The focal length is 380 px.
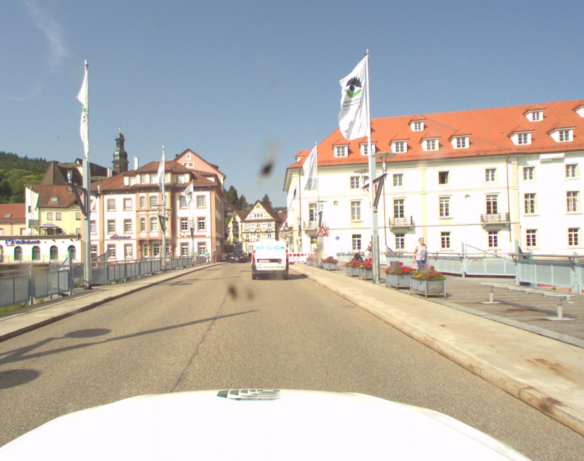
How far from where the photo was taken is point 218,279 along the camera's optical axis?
18.6 meters

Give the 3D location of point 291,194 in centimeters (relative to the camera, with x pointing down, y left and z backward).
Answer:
(-431, 38, -4769)

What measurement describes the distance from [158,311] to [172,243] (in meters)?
44.6

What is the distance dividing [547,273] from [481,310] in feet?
16.9

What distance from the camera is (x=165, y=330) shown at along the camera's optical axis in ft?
22.4

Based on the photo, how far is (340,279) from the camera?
54.7 feet

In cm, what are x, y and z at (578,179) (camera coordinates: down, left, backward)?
(-481, -2759, -4186)

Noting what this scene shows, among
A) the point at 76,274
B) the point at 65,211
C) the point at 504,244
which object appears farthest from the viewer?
the point at 65,211

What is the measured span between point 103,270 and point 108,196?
4168cm

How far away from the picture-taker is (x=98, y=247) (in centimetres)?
5133

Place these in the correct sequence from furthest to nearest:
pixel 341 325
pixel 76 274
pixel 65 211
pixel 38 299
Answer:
pixel 65 211 → pixel 76 274 → pixel 38 299 → pixel 341 325

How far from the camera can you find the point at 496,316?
25.6ft

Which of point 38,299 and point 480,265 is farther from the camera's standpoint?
point 480,265

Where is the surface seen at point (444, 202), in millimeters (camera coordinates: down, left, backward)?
(-2771, -15540, -42667)

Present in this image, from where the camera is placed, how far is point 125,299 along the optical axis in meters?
11.3

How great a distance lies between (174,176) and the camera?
52.8 metres

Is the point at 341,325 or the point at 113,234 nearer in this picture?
the point at 341,325

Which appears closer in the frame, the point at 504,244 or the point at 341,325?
the point at 341,325

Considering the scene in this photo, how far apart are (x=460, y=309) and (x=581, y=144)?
140 ft

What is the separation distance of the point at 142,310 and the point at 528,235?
42.6 metres

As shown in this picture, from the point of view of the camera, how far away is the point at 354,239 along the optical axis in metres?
43.2

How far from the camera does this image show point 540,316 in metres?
7.81

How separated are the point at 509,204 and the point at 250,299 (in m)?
38.6
